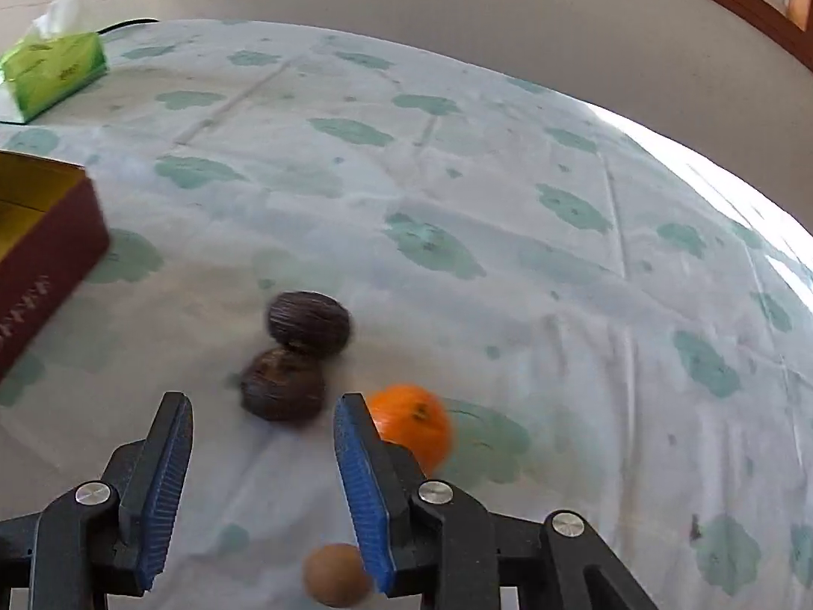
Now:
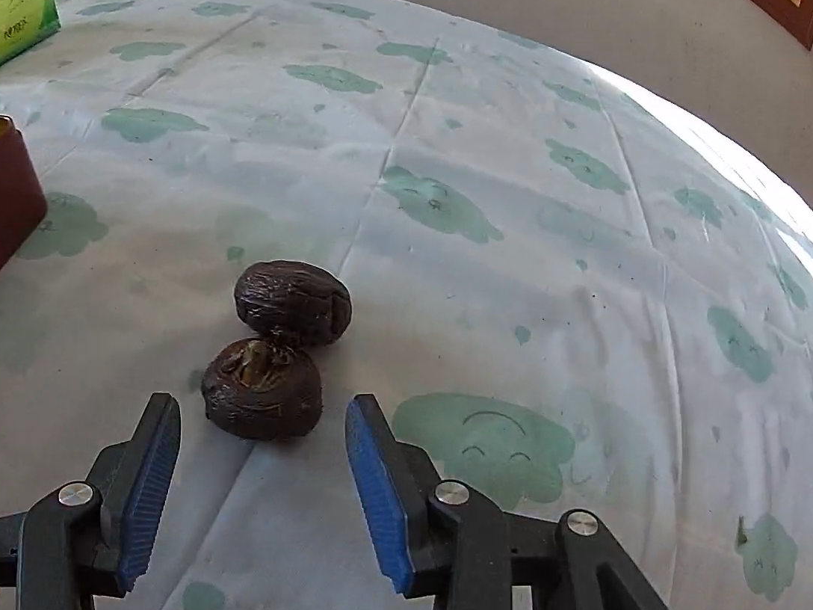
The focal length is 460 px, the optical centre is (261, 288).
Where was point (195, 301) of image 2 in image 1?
[234, 321]
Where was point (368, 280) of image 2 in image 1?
[369, 308]
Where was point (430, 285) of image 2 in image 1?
[419, 312]
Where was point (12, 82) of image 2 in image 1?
[68, 123]
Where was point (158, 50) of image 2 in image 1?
[200, 100]
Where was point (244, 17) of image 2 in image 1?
[275, 68]
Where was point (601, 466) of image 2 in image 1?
[554, 459]
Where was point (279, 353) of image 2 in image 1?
[297, 360]
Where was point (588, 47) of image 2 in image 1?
[593, 86]
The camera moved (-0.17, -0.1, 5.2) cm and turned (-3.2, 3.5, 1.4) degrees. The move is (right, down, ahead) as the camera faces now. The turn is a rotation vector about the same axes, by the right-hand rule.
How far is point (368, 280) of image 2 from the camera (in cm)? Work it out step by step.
Same point in image 1: (369, 308)
Lens distortion: small
With the camera's turn undone = (369, 308) rotated by (3.2, -3.5, -1.4) degrees = (340, 280)
Shift in x = 340 - 368 = -28 px
Pixels from centre = 340 - 261 = 79 px
Depth = (focal length * move right - pixels from centre * move ahead) / shift = (460 * (-0.17) - 79 * 5.2) / (-28) = (-78.2 - 410.8) / (-28) = -489 / (-28) = 17.5 cm
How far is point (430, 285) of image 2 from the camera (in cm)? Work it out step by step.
Same point in image 1: (419, 312)
Lens distortion: too large to triangulate
Estimated depth ≈ 17.7 cm
